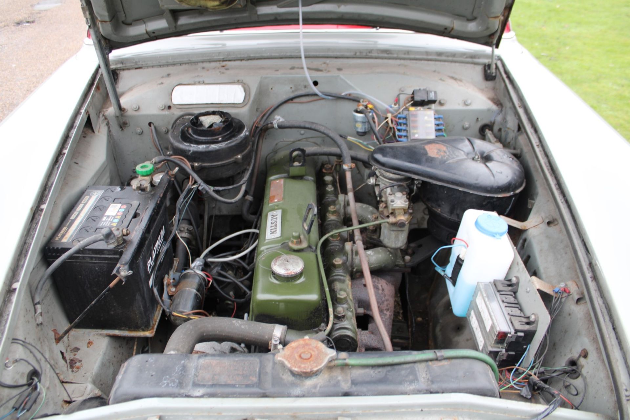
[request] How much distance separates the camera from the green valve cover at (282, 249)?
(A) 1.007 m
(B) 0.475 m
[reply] (A)
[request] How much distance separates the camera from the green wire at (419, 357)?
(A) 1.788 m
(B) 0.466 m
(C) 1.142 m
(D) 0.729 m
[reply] (D)
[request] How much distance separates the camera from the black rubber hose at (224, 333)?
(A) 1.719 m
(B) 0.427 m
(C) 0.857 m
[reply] (C)
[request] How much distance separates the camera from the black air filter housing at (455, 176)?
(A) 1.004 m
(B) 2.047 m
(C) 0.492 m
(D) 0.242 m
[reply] (A)
